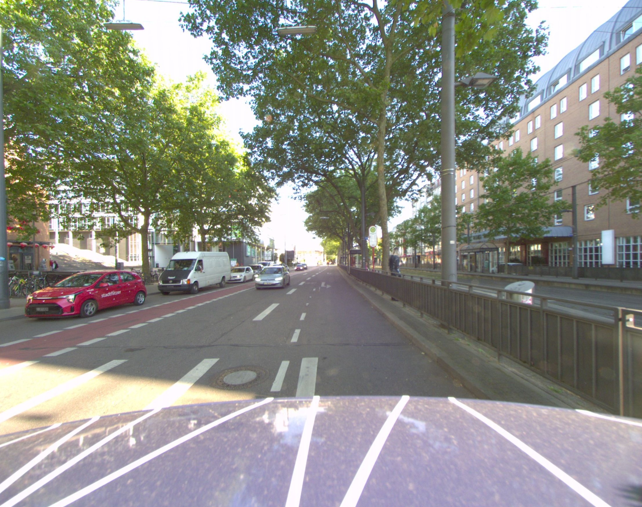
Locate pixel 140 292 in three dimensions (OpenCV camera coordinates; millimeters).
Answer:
(-7425, 1604, 10572)

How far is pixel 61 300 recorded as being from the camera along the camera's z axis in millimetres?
7649

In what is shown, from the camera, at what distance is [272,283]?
15789 millimetres

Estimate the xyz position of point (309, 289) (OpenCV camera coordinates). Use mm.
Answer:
(-750, 2273, 16296)

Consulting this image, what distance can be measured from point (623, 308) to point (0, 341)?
1836 centimetres

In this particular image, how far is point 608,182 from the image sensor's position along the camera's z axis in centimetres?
1330

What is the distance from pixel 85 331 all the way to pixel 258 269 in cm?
2179

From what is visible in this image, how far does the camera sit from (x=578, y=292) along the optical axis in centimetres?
1366

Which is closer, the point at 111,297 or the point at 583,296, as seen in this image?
the point at 111,297

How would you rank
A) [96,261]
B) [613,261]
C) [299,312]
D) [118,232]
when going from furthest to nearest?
[96,261]
[613,261]
[118,232]
[299,312]

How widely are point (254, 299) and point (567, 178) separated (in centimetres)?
4047

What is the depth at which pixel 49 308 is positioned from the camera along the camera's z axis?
25.0 feet

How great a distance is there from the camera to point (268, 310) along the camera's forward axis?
9380 millimetres

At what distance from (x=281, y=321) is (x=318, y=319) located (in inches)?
43.8

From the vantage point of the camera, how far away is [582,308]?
934 cm

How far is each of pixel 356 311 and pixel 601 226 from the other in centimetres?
3526

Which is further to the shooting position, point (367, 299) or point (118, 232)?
point (118, 232)

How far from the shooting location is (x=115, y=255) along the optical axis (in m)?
59.6

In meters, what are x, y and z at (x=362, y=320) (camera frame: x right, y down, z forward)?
(1.15, 1.90, 7.38)

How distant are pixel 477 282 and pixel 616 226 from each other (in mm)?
19265

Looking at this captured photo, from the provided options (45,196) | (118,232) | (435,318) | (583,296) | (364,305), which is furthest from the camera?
(118,232)

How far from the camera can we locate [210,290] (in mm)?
18017

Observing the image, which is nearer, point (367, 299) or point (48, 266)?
point (367, 299)
